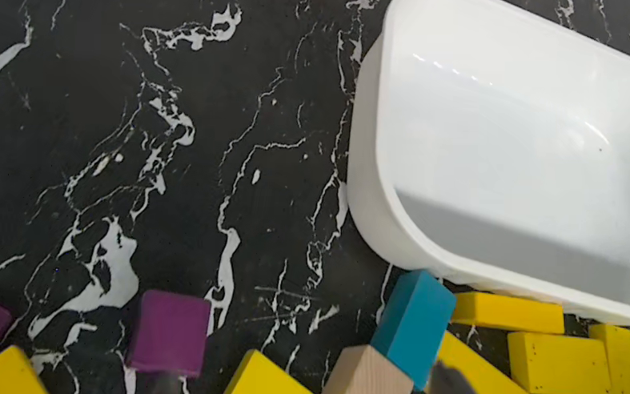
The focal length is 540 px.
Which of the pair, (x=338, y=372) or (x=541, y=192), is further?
(x=541, y=192)

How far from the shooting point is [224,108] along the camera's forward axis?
1.014 ft

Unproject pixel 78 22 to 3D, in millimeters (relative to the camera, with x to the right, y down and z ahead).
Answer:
(-132, -92, 288)

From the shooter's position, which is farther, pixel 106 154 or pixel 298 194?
pixel 298 194

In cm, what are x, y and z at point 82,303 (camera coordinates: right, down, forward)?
(-10.7, 4.3, 25.9)

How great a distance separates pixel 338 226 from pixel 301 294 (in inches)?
1.67

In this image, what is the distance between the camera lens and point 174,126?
295 mm

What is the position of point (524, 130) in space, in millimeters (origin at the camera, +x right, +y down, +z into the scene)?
(151, -47, 387)

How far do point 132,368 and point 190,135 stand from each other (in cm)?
11.1

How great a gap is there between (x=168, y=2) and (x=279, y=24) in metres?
0.071

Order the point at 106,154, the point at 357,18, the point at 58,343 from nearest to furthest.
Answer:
the point at 58,343, the point at 106,154, the point at 357,18

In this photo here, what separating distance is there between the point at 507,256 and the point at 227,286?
17.8cm

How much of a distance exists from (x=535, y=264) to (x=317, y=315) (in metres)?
0.151

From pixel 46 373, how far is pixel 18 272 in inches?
1.69

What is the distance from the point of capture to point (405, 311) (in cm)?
29.1

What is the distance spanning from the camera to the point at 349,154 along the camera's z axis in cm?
33.3

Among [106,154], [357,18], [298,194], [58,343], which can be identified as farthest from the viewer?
[357,18]

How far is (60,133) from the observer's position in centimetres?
27.2

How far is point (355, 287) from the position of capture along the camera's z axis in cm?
31.3

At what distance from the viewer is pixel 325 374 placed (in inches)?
11.61

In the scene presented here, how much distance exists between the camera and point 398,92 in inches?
13.90

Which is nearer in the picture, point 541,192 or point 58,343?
point 58,343

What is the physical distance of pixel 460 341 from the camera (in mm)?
311
